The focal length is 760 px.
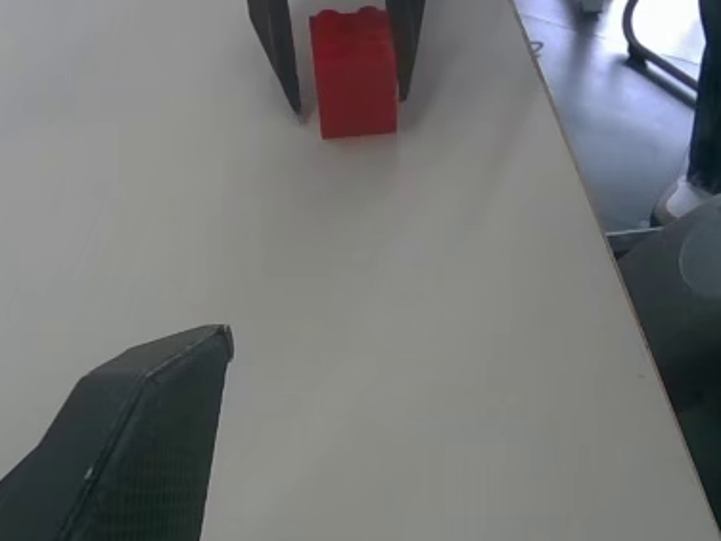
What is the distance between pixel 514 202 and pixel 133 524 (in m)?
0.241

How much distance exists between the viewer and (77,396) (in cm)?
7.7

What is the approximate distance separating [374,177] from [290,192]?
0.034m

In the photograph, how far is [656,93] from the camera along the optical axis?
120.8 centimetres

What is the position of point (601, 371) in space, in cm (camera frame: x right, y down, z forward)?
(8.0, 3.3, 24.6)

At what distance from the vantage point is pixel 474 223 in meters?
0.287

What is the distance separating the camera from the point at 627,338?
0.829 ft

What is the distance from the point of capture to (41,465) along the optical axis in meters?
0.067

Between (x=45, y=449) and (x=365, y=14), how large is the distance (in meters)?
0.266

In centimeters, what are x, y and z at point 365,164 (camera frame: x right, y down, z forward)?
(0.2, -4.3, 30.6)

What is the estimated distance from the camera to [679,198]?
103.7 cm

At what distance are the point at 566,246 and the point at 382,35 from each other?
10.9cm

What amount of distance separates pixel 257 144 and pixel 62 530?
0.266 metres

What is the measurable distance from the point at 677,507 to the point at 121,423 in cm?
19.5

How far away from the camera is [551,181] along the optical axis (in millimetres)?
297

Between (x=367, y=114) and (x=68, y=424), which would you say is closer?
(x=68, y=424)

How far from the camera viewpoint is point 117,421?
0.070 metres

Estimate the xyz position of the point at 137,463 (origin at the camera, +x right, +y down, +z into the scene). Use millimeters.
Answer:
(-21, 18, 70)

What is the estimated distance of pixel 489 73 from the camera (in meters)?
0.333
